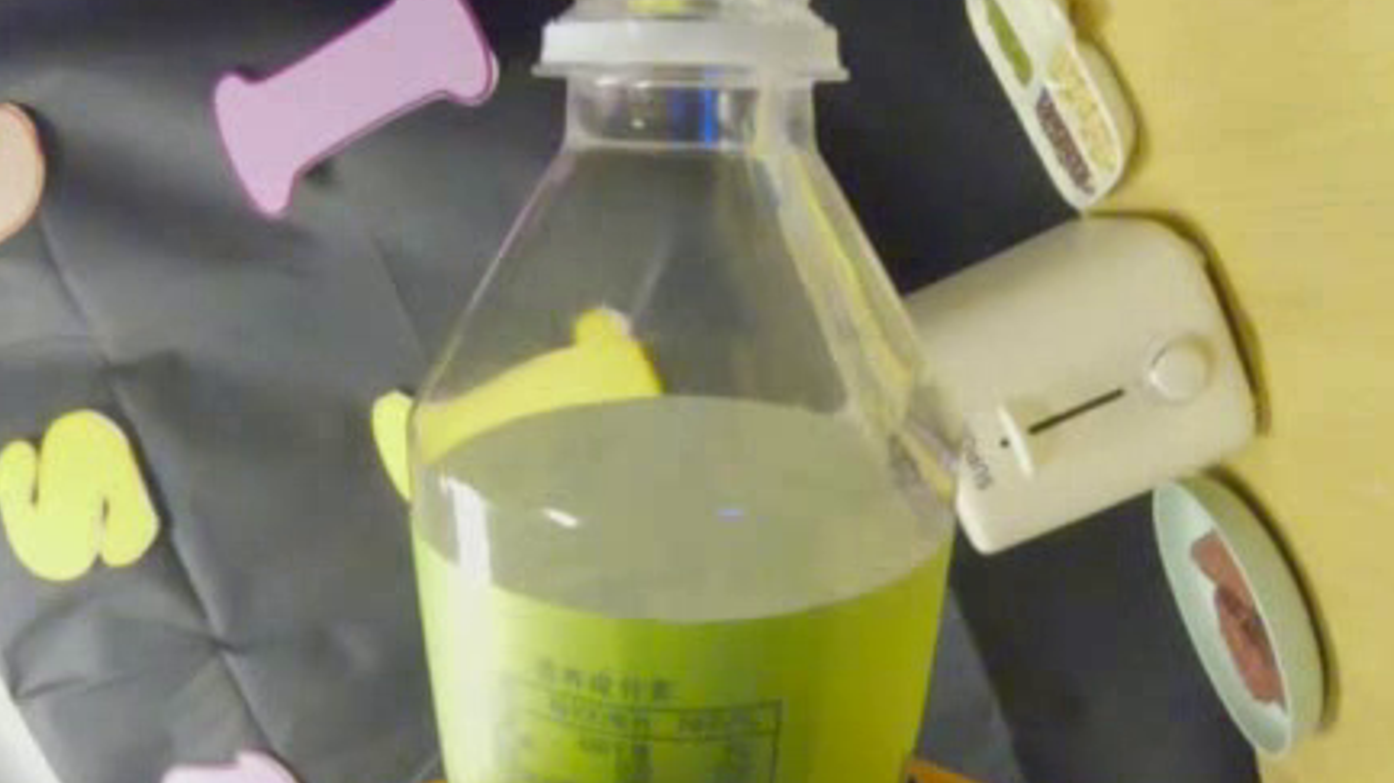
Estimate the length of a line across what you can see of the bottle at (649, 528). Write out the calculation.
True size ≈ 5.0 cm
Edges: (413, 528), (948, 528)
Apparent size = 948 - 413 = 535 px
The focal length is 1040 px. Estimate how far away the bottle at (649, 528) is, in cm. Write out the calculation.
Distance from the camera = focal length × true size / apparent size = 1040 × 5.0 / 535 = 9.7 cm
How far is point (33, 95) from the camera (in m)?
0.922
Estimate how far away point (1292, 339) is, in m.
0.414
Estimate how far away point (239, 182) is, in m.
0.922
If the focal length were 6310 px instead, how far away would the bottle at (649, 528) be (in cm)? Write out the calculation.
Distance from the camera = focal length × true size / apparent size = 6310 × 5.0 / 535 = 59.0 cm
